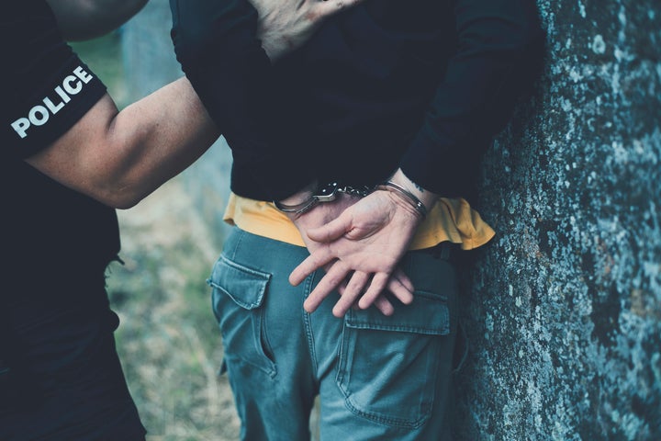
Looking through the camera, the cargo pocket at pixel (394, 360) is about 1030 millimetres away.
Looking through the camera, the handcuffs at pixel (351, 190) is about 1039 millimetres away.
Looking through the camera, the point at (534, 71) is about 995 millimetres away.
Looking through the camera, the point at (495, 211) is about 1094 millimetres away.
